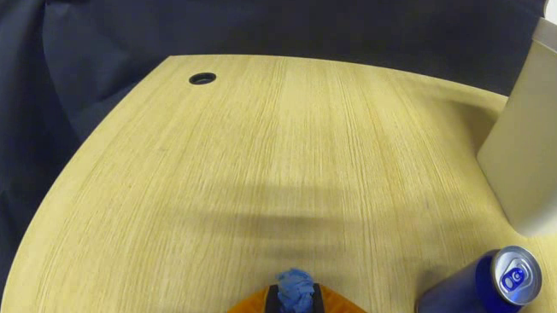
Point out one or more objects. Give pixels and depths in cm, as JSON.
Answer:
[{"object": "small blue crumpled paper", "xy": [296, 286], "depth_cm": 12.3}, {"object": "can", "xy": [479, 282], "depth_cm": 11.1}, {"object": "wooden table", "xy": [227, 187], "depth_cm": 29.0}]

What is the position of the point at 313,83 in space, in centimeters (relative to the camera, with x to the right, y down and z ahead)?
(6.2, -15.2, 47.6)

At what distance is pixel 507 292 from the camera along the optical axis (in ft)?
0.312

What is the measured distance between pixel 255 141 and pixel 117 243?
217mm

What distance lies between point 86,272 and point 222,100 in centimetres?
33.9

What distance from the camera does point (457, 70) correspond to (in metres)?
0.499

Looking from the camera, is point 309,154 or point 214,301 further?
point 309,154

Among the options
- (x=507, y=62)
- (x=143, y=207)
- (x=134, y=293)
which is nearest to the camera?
(x=134, y=293)

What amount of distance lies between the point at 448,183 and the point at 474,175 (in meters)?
0.059

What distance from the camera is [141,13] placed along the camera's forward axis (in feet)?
1.447

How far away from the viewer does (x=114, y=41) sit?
0.467 m

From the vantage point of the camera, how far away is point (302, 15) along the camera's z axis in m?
0.466

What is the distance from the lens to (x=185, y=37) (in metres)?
0.513

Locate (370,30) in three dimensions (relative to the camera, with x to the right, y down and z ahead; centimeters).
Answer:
(17.9, -29.2, 47.5)

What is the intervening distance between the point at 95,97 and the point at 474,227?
75.7cm

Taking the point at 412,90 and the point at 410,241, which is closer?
the point at 410,241

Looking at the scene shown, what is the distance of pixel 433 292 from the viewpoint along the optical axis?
0.163 m

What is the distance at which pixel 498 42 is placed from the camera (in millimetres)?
396
